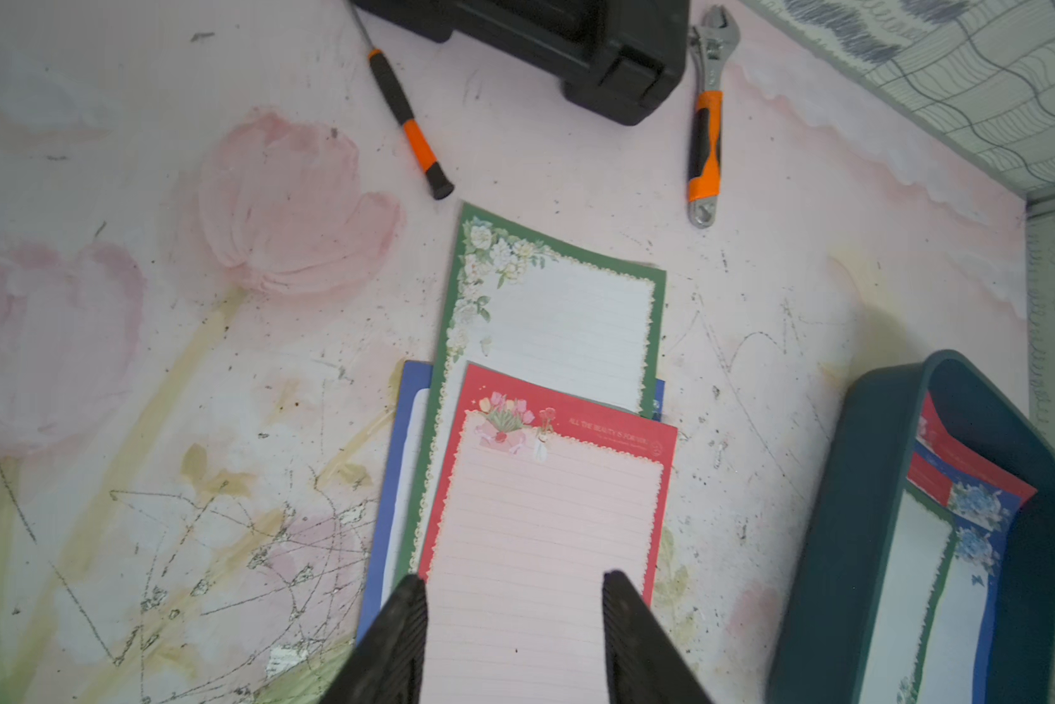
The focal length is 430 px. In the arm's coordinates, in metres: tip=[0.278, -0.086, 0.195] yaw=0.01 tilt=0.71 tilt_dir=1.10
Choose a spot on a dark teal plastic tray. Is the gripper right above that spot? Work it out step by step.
Dark teal plastic tray: at (832, 603)
Going straight down, the gripper lands at: (406, 488)
Error right in the picture: about 0.313 m
Error up in the picture: about -0.091 m
Picture right, in the arm's axes = (cos(yaw), sin(yaw)) = (cos(0.01), sin(0.01)) = (1.000, 0.010)
Picture up, in the arm's axes = (-sin(yaw), cos(yaw)) = (-0.010, 1.000)
Move = error right * picture right + error up * picture up = 0.313 * (1.000, 0.010) + (-0.091) * (-0.010, 1.000) = (0.314, -0.088) m
New position = tip + move = (0.278, -0.086) + (0.314, -0.088) = (0.592, -0.174) m
Length of the move = sqrt(0.314^2 + (-0.088)^2) = 0.326 m
Lined up (within 0.02 m)? 0.326 >= 0.02, so no
